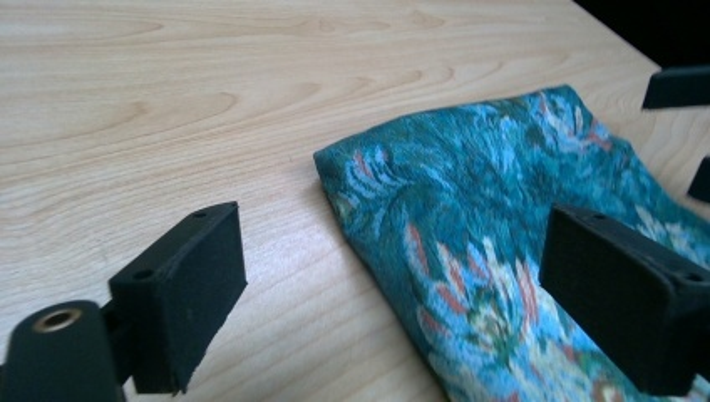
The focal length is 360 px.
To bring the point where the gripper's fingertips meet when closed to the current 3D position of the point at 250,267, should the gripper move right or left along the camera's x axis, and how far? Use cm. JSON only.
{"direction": "left", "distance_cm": 4.9}

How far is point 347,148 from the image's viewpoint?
0.510ft

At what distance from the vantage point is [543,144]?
21.6 centimetres

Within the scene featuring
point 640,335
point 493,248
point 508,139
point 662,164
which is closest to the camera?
point 640,335

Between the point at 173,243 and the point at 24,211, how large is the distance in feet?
0.304

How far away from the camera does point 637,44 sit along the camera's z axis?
47.2 cm

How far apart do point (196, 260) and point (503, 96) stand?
26.6cm

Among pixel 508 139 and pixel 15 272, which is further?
pixel 508 139

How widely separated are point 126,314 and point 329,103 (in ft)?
0.543

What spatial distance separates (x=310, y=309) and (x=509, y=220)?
98 mm

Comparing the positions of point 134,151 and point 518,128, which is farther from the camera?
point 518,128

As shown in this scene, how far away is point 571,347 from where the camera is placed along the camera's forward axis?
0.434 ft

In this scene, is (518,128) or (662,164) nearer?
(518,128)

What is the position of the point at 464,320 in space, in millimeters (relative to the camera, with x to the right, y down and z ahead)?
(37, 41, 123)

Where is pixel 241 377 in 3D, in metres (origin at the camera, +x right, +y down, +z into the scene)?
(-0.036, 0.056, 0.115)

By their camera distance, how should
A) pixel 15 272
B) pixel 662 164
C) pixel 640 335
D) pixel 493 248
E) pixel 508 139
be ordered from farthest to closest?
pixel 662 164, pixel 508 139, pixel 493 248, pixel 15 272, pixel 640 335

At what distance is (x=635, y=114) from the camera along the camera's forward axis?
33.3cm

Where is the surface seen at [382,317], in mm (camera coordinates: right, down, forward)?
(11, 45, 142)

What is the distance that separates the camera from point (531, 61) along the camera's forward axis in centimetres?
33.2

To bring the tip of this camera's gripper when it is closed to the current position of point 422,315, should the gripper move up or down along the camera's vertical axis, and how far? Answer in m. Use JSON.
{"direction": "down", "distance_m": 0.032}

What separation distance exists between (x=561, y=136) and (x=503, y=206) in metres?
0.092

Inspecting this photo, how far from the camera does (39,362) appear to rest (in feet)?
0.160

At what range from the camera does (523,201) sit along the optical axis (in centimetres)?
18.0

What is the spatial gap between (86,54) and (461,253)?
0.635 ft

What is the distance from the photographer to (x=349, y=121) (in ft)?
0.664

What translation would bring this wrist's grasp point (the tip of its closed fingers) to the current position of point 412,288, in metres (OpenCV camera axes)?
(0.011, 0.023, 0.015)

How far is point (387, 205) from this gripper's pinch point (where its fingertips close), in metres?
0.036
